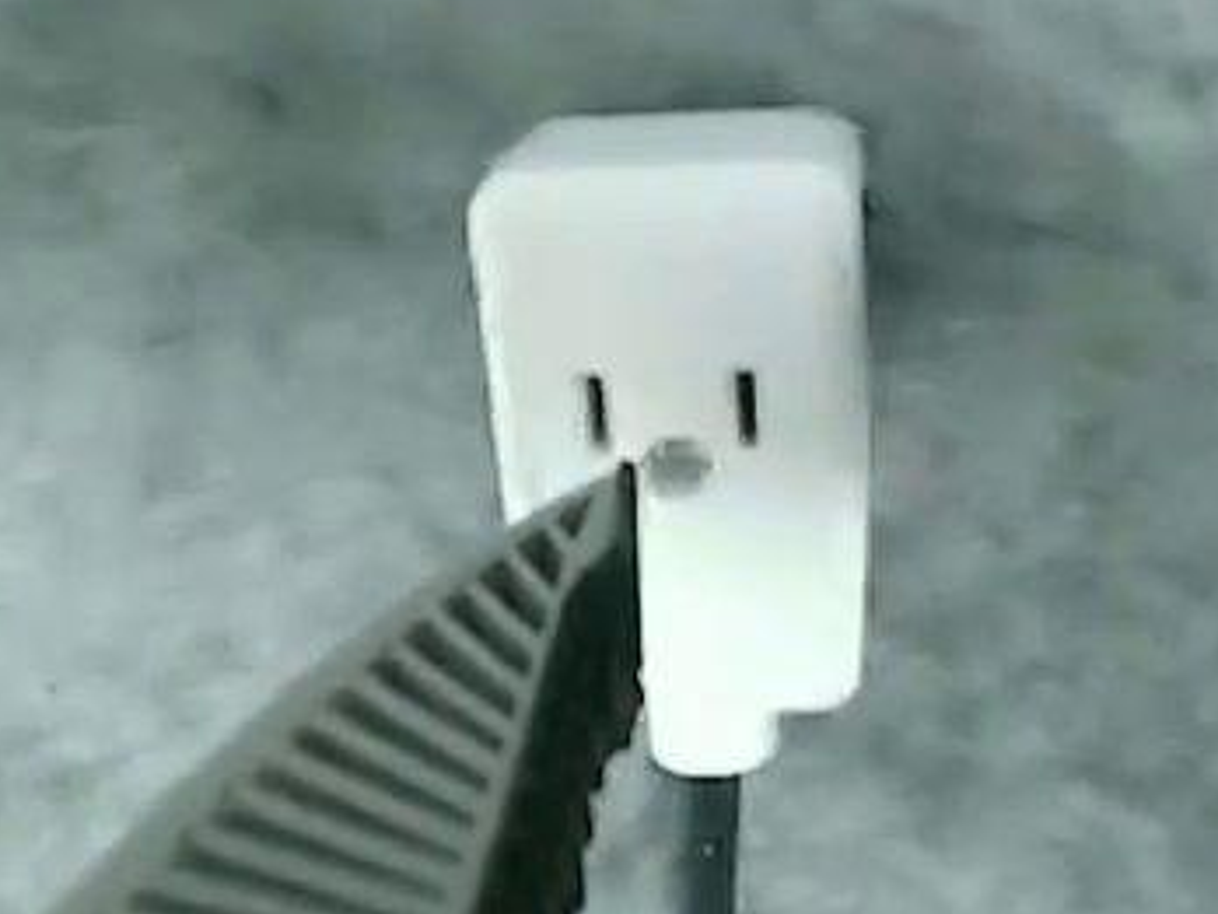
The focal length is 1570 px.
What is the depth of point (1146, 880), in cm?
17.0
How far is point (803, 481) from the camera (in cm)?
13.2
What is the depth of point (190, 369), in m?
0.150
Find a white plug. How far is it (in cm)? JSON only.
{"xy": [666, 264], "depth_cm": 12.5}
